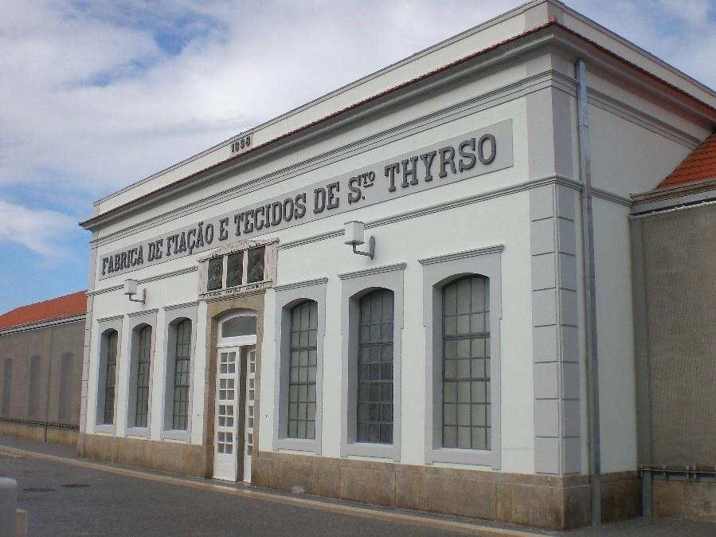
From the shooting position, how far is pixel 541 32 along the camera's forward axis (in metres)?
10.9

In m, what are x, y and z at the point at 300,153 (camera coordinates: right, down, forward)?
(-1.03, -2.06, 15.07)

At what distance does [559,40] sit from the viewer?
35.8 feet

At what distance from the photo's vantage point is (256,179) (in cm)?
1619

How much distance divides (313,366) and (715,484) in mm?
6633

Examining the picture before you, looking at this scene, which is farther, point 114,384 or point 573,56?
point 114,384

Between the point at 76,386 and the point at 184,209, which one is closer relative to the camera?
the point at 184,209

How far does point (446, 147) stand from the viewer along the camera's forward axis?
12.2 m

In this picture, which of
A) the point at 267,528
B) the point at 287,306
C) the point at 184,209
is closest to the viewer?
the point at 267,528

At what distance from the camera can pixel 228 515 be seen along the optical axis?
1135cm

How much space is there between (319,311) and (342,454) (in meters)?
2.40

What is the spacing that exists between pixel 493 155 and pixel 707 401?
4226mm

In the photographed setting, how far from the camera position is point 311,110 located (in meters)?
15.4

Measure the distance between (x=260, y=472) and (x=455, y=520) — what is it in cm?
508

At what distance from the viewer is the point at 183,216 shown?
724 inches

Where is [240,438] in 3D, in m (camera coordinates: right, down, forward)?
(-2.23, 3.22, 15.94)

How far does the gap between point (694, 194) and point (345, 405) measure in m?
6.05

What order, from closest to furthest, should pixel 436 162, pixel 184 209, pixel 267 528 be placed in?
pixel 267 528 → pixel 436 162 → pixel 184 209

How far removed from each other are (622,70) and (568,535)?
6.35 m

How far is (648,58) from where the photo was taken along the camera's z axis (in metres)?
13.2

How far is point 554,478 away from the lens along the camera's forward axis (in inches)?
399

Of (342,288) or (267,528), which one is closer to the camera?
(267,528)

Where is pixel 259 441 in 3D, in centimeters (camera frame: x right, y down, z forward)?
(-177, 311, 1512)
